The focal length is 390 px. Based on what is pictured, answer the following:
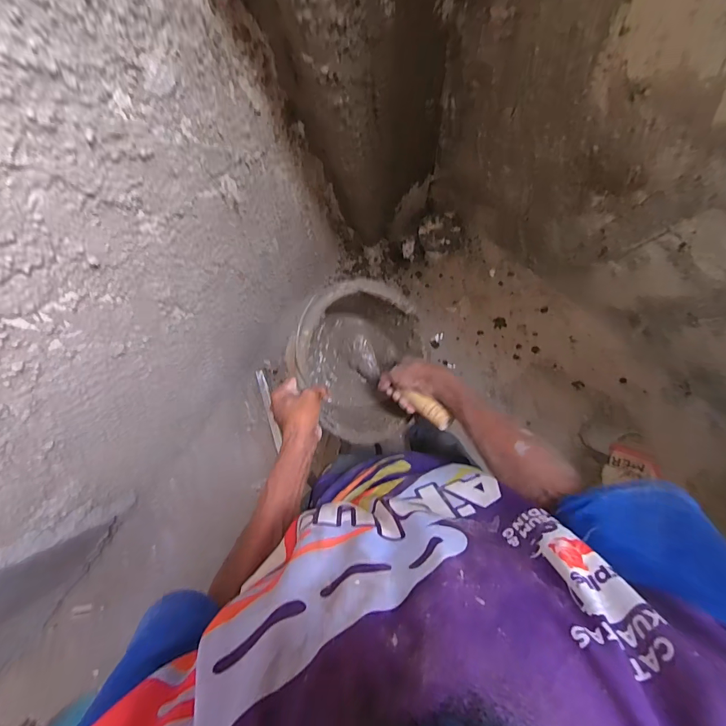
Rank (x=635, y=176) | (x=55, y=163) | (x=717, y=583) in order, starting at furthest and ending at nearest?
(x=635, y=176) > (x=55, y=163) > (x=717, y=583)

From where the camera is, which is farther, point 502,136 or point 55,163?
point 502,136

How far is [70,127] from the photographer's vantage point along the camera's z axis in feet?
1.338

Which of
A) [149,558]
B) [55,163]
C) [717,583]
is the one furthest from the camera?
[149,558]

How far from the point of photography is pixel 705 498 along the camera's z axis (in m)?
1.240

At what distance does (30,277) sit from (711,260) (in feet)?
3.448

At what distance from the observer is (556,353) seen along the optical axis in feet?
4.426

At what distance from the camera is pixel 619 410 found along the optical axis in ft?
4.297

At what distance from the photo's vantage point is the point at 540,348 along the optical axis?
1.360 m

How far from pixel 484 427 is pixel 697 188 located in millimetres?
498

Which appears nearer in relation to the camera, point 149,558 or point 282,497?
point 282,497

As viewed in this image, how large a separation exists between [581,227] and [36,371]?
107.9 cm

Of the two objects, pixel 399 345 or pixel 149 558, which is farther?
pixel 149 558

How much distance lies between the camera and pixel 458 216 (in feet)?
4.206

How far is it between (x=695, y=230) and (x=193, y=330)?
981 mm

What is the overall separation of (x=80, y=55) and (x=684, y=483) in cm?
175.7

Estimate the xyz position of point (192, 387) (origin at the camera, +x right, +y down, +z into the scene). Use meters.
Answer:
(-0.476, 0.068, 1.098)

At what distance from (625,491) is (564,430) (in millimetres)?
1051

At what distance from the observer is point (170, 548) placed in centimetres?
148.0

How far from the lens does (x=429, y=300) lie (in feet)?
4.453

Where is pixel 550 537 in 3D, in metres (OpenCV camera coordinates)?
(0.130, 0.121, 0.271)

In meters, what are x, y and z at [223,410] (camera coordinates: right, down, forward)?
(-0.491, 0.167, 1.384)

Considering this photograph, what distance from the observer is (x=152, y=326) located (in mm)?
763
